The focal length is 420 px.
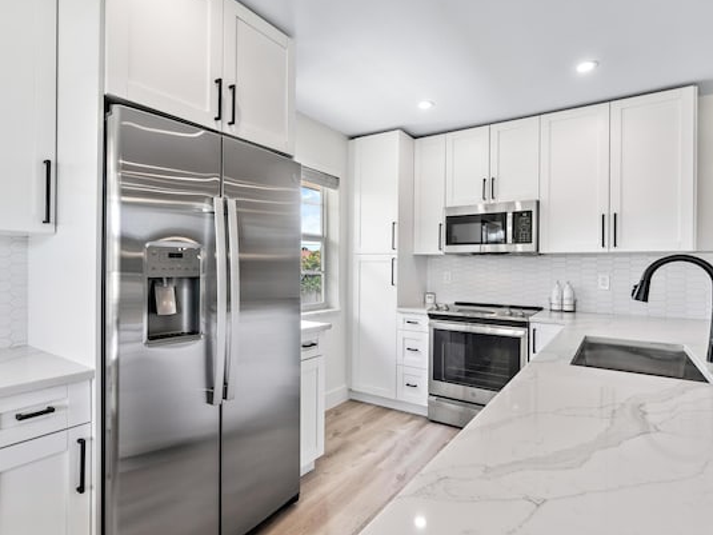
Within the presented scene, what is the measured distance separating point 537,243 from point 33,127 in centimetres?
314

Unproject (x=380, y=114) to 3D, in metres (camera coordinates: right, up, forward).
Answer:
(0.19, 1.22, 3.34)

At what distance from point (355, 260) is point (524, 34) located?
2.24 metres

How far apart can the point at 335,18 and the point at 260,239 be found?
1164 mm

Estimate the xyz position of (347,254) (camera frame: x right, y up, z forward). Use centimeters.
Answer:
(-9, 12, 392)

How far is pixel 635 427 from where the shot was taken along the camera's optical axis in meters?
0.81

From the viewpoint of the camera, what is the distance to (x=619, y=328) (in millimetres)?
2293

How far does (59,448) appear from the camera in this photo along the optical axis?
1401 mm

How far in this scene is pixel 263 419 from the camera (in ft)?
6.40

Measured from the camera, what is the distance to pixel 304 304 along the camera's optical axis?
3.61 m

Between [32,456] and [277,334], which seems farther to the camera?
[277,334]

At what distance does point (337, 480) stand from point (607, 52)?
2903mm

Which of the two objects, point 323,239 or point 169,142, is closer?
point 169,142

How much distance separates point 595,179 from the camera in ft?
10.1

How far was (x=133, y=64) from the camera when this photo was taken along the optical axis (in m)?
1.54

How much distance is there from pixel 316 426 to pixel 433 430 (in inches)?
46.0

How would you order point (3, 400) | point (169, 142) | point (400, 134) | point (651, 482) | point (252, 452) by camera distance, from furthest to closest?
point (400, 134)
point (252, 452)
point (169, 142)
point (3, 400)
point (651, 482)

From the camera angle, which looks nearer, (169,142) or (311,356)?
(169,142)

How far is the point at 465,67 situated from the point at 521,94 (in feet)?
2.04

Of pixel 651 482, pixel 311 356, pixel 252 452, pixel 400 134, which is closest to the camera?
pixel 651 482

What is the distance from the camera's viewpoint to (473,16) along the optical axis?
2.05m

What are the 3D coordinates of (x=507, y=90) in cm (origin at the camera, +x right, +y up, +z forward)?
(104, 122, 288)

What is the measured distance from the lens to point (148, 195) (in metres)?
1.50
